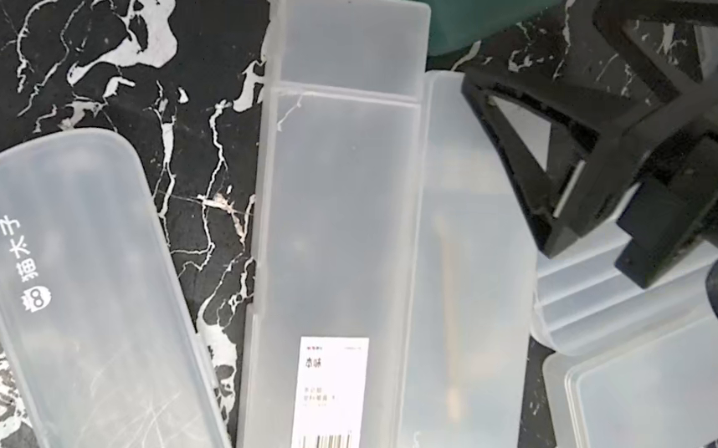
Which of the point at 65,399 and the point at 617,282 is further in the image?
the point at 617,282

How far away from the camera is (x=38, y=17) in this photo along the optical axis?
0.692 feet

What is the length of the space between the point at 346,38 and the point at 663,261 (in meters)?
0.144

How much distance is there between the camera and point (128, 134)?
0.232 m

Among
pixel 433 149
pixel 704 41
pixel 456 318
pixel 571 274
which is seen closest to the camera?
pixel 433 149

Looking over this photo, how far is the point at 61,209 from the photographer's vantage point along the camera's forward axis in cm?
21.0

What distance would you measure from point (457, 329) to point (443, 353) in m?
0.013

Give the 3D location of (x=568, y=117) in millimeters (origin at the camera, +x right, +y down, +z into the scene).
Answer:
(75, -38, 220)

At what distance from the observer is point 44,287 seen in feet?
0.692

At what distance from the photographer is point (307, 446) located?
26.2 cm

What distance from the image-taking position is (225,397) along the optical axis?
0.270 meters

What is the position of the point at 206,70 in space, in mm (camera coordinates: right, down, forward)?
(-70, -65, 243)

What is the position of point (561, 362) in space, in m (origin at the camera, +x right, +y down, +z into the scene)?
(0.106, 0.069, 0.336)

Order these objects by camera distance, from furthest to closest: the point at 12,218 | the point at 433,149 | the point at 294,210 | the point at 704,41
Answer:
1. the point at 704,41
2. the point at 433,149
3. the point at 294,210
4. the point at 12,218

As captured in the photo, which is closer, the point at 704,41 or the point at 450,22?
the point at 450,22

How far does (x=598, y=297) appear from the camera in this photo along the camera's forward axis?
0.334 m

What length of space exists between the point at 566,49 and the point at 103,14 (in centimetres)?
23.8

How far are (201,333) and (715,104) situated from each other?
8.57 inches

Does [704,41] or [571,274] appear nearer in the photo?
[571,274]

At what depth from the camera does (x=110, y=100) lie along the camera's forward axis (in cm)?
22.7

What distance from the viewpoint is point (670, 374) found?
1.159ft

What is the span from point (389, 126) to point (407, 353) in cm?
10.3

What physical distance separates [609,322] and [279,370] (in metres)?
0.191
